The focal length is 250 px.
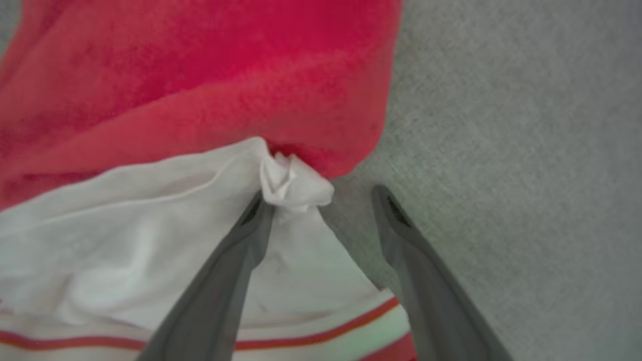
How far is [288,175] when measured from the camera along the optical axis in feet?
0.28

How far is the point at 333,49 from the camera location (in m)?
0.07

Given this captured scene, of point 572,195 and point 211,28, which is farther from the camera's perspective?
point 572,195

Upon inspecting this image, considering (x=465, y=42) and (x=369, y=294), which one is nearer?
(x=465, y=42)

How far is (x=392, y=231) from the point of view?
8.0 cm

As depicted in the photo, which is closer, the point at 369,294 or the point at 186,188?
the point at 186,188

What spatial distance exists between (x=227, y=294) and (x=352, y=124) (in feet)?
0.21

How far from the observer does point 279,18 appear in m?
0.07

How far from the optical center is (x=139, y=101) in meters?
0.08

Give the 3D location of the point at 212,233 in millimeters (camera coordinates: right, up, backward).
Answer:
(-39, -21, -91)

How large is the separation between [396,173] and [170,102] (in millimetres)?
80

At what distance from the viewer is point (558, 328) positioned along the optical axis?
0.458 feet

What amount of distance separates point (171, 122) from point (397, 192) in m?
0.08

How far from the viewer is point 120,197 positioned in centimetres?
8.1

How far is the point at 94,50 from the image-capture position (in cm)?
6.9

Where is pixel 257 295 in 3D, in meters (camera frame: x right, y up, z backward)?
(-0.025, -0.048, -0.100)

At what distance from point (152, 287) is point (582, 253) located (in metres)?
0.21

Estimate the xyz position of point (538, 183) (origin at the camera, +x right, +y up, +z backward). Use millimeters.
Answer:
(97, -2, -104)

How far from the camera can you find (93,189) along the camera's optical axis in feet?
0.26

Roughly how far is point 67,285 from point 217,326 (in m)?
0.07

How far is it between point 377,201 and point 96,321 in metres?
0.12
